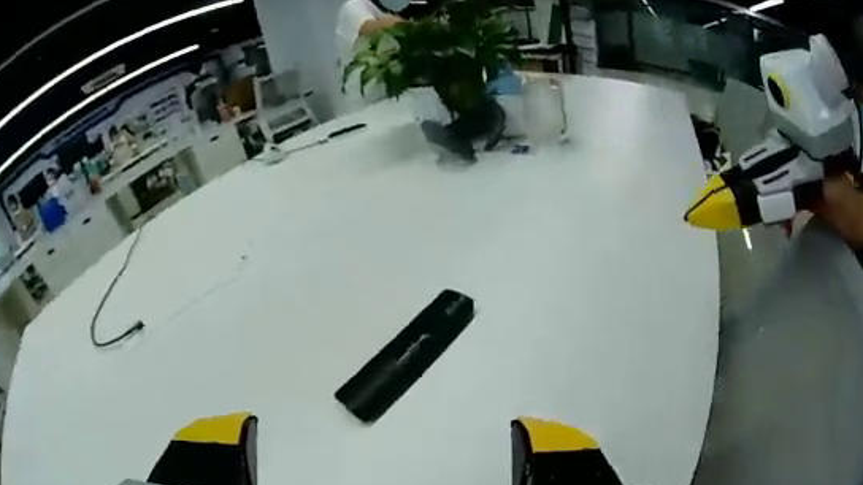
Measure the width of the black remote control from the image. 3.9 cm
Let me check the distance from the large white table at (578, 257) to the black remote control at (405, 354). Approximately 22.1 cm.
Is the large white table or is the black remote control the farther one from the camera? Probably the large white table.
